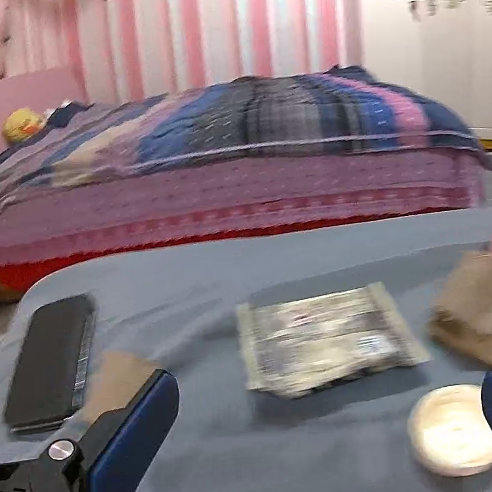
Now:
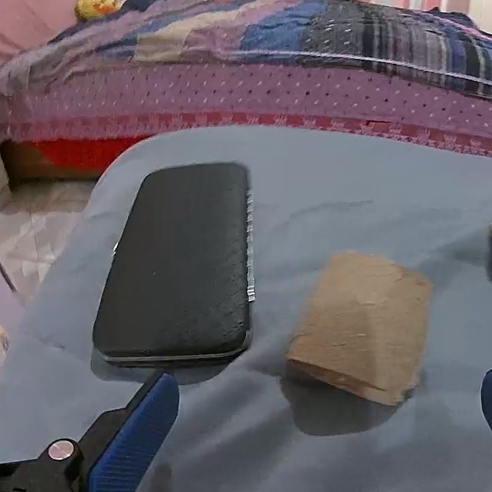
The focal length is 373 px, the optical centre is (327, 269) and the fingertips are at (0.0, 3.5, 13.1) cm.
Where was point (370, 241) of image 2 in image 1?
[150, 336]
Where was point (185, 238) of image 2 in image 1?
[50, 354]
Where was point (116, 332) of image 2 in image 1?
[16, 415]
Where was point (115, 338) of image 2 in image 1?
[17, 417]
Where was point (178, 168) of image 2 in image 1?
[53, 303]
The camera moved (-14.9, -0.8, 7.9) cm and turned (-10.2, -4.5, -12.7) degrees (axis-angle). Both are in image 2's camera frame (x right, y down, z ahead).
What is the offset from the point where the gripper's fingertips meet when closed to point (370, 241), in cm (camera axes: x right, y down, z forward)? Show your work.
Match in image 1: (150, 336)
Lens distortion: too large to triangulate
Depth by eye ~ 21.7 cm
Right of the camera = (x - centre x) * depth / focal length = (370 - 327) * 21.7 / 373 = 2.5 cm
Down from the camera = (y - centre y) * depth / focal length = (241 - 269) * 21.7 / 373 = -1.6 cm
Offset = (right, down, depth) - fingertips = (2.5, -1.6, 21.7) - (0.0, 3.5, 13.1) = (2.5, -5.1, 8.6) cm
Between the fingers? no
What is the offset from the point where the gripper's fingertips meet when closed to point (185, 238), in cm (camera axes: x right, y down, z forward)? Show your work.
Match in image 1: (50, 354)
Lens distortion: too large to triangulate
Depth by eye ~ 20.0 cm
Right of the camera ~ -8.0 cm
Down from the camera ~ -1.8 cm
Offset = (right, down, depth) - fingertips = (-8.0, -1.8, 20.0) - (0.0, 3.5, 13.1) = (-8.0, -5.3, 6.9) cm
Between the fingers? no
